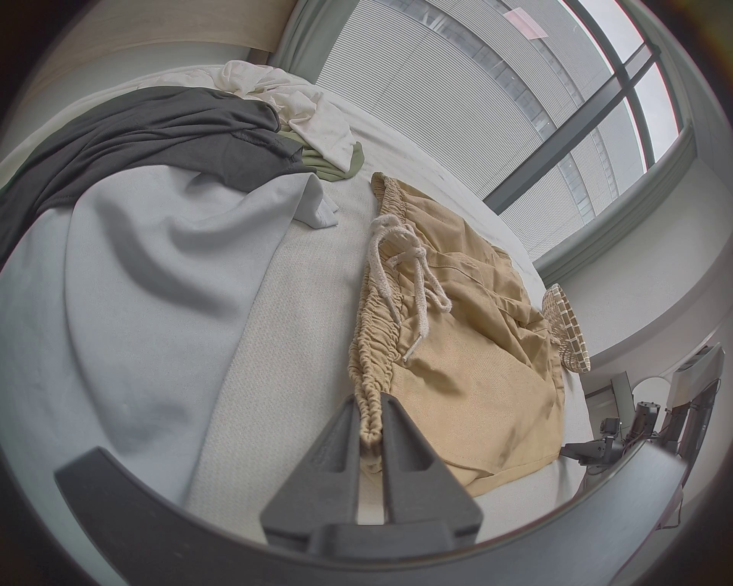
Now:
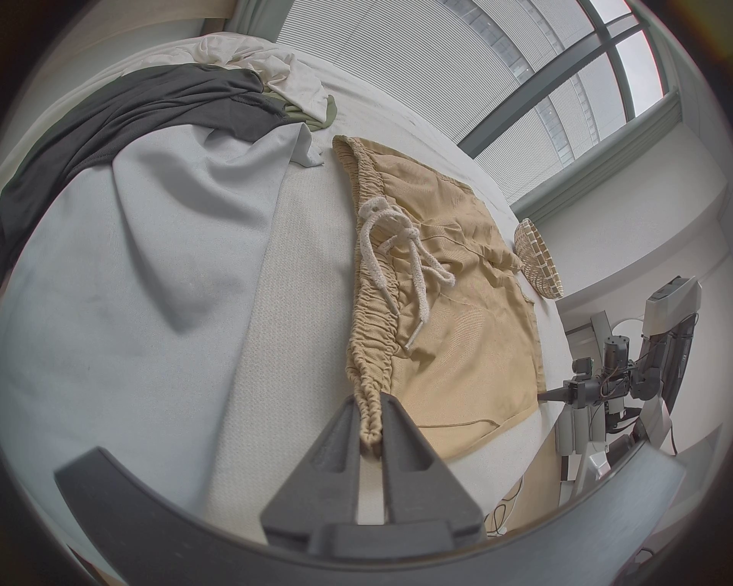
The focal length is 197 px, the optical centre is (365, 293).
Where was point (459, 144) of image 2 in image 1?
[484, 200]
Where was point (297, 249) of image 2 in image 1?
[280, 354]
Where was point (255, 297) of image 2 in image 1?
[212, 423]
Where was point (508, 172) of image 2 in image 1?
[531, 228]
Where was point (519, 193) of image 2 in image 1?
[540, 249]
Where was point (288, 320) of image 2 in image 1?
[253, 459]
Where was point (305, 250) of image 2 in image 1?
[291, 355]
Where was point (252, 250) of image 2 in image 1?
[214, 357]
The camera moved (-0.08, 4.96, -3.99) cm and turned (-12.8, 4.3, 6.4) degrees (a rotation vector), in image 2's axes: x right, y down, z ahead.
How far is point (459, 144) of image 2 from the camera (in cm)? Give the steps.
In image 1: (484, 200)
Lens distortion: too large to triangulate
Estimated depth: about 111.0 cm
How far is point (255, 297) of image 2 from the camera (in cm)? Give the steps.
In image 1: (212, 423)
Lens distortion: too large to triangulate
Estimated depth: about 11.3 cm
